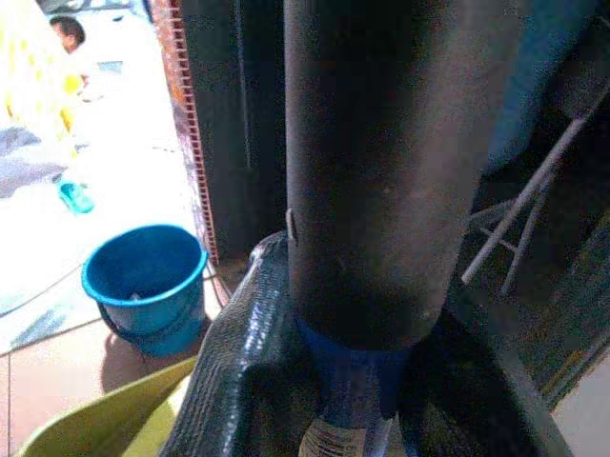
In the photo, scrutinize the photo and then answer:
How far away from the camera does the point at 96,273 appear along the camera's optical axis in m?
0.918

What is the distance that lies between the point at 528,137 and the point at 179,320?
867mm

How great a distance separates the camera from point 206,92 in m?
0.902

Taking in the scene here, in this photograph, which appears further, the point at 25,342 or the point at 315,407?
the point at 25,342

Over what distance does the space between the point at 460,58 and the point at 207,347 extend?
2.14 inches

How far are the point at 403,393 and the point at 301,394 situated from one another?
18 mm

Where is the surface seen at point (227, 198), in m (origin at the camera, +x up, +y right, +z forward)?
(0.069, -0.226, 1.094)

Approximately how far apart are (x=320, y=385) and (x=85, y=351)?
1136 millimetres

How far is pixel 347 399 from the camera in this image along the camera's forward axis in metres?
0.067

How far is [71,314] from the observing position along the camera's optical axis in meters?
1.086

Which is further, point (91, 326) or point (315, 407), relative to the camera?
point (91, 326)

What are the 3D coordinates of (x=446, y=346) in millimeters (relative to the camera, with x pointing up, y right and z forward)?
(-19, 21, 60)

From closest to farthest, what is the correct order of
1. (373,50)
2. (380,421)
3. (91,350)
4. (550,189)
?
(373,50) < (380,421) < (550,189) < (91,350)

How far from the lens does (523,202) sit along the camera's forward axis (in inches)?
32.03

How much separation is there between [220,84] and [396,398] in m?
0.934

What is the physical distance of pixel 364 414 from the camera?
0.070 meters

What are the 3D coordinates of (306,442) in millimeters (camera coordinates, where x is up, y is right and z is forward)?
(-43, 0, 77)

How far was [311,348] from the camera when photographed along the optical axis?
2.47 inches

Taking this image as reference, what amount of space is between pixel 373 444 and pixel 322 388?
20mm

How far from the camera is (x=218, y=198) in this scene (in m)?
1.082

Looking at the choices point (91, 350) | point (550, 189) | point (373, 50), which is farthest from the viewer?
point (91, 350)

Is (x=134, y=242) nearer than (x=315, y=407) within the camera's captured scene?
No

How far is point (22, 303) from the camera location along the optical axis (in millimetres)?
1111
